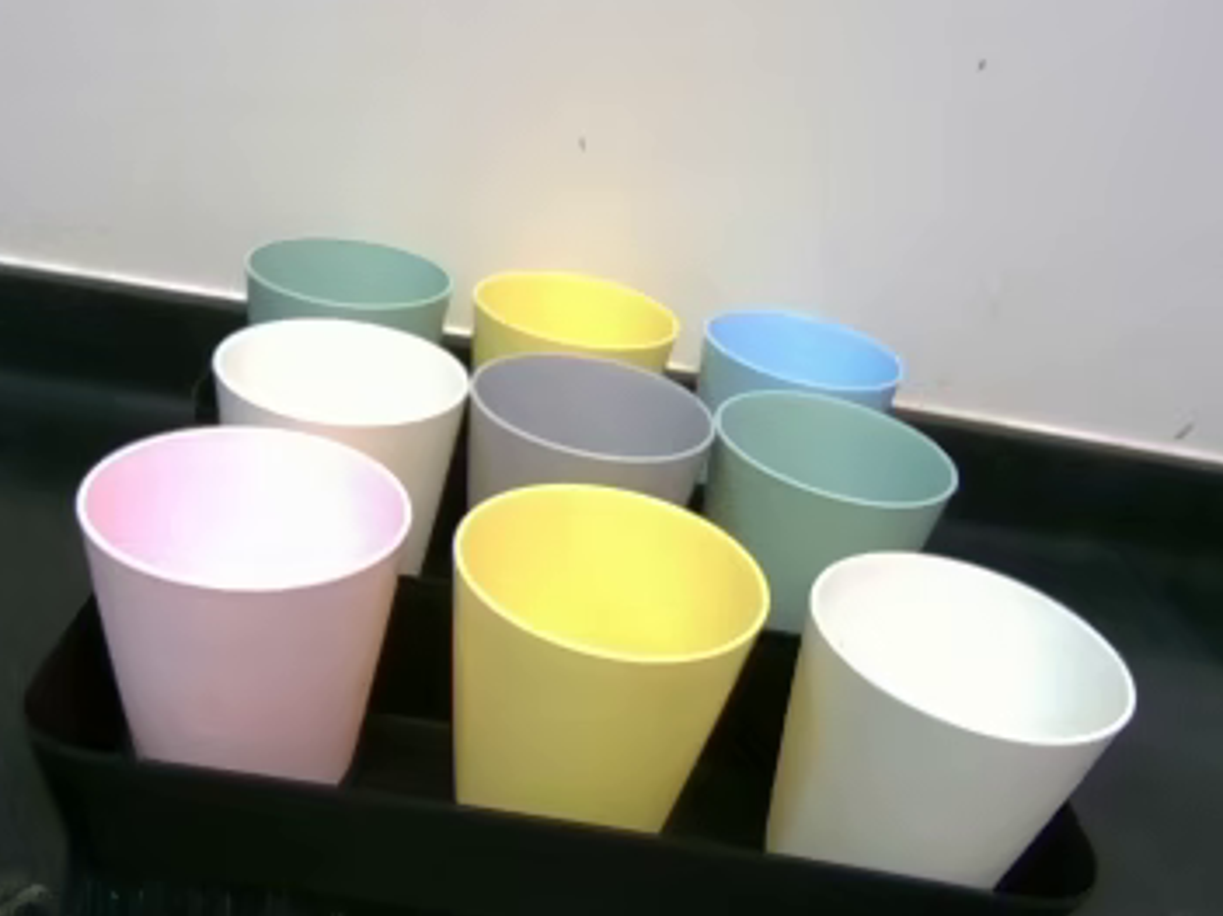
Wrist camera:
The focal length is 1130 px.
Operator: If the arm slides the pink cup at (249, 524) to the left in the image, does that move it away from or toward the yellow cup at (611, 597)?
Robot: away from
Operator: If the camera had to dodge the pink cup at (249, 524), which way should it dodge, right or left?
Robot: right
Operator: If a printer prints this photo starting from its bottom edge, which of the white cup at (928, 663) or the pink cup at (249, 524) gets printed first?
Robot: the white cup
Operator: After img = np.flipud(img), which side of the white cup at (928, 663) is the yellow cup at (611, 597) on, right or left?
Robot: left
